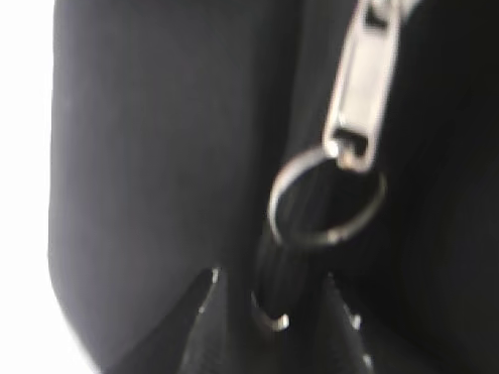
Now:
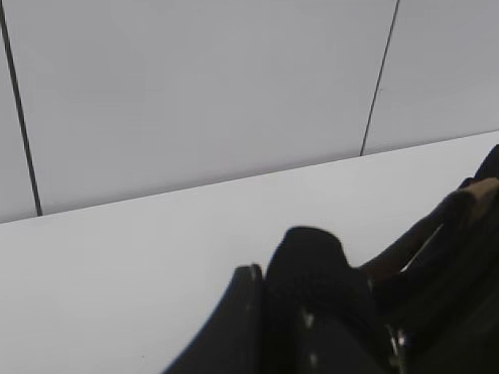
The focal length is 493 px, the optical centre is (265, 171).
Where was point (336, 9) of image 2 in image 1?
out of view
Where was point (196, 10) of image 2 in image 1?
out of view
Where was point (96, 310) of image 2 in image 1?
out of view
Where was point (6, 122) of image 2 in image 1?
out of view
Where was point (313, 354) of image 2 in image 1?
on the gripper
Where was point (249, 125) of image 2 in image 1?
out of view
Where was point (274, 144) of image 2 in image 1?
out of view
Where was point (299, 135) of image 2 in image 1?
out of view
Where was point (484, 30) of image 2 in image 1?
out of view
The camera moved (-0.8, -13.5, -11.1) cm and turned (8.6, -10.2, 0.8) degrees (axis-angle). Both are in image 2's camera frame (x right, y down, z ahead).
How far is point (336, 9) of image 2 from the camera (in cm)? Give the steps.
Match in image 1: out of view, so can't triangulate
Depth by eye ~ 47.3 cm
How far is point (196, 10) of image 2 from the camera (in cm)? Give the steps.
Match in image 1: out of view, so can't triangulate
Depth by eye ~ 41.3 cm
